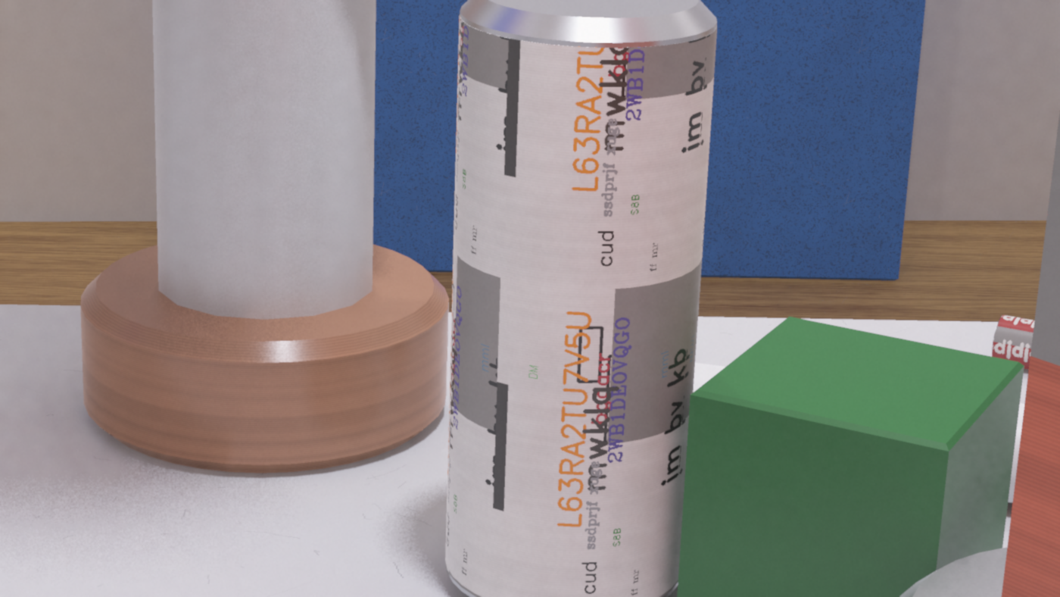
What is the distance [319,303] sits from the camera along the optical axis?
1.797ft

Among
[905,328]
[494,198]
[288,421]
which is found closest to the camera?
[494,198]

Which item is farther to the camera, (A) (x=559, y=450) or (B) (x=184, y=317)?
(B) (x=184, y=317)

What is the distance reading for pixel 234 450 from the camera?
1.751 feet

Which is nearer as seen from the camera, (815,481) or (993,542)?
(815,481)

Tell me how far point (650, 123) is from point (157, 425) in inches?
6.75

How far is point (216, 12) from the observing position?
0.519m

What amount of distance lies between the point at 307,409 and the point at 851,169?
2.147 metres

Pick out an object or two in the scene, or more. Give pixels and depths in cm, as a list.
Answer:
- cube (844, 464): 44.0 cm

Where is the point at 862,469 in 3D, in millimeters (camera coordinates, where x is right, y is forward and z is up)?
(67, 439, -35)

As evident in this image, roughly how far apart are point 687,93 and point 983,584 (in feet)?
0.369

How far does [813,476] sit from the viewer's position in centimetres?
44.4

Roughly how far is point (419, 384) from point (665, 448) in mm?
111

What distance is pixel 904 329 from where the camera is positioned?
65.7 cm

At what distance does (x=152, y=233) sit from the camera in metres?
2.750

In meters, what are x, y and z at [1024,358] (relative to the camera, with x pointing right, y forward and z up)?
(0.142, 0.622, -0.017)

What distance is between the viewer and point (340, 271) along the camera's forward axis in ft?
1.804

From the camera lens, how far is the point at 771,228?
2.645 meters
